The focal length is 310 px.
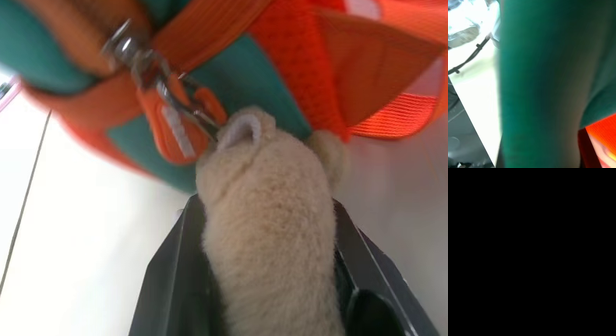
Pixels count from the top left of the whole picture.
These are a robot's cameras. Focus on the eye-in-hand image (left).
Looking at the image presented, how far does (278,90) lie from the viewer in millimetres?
80

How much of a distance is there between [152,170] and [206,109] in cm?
3.6

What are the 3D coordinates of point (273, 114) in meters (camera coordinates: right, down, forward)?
(0.014, -0.014, 0.084)

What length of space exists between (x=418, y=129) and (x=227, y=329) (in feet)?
0.356

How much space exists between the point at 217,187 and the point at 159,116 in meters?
0.022

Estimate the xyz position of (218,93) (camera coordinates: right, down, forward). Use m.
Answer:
(-0.001, -0.018, 0.076)

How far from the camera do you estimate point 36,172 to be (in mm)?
190

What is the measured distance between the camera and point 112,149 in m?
0.092

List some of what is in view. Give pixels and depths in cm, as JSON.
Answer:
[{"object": "tan plush animal", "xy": [271, 244], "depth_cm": 5.4}]

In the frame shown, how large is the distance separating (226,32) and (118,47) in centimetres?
2.3

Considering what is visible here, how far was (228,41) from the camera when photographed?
0.226 feet

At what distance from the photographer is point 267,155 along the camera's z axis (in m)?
0.060

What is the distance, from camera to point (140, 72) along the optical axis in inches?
2.50

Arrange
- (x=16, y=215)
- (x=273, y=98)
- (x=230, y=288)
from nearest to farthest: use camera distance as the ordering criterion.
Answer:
(x=230, y=288) → (x=273, y=98) → (x=16, y=215)

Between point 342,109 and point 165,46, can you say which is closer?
point 165,46

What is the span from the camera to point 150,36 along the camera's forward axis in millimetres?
64

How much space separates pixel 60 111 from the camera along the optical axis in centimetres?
7.8

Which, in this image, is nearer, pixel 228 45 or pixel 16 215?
pixel 228 45
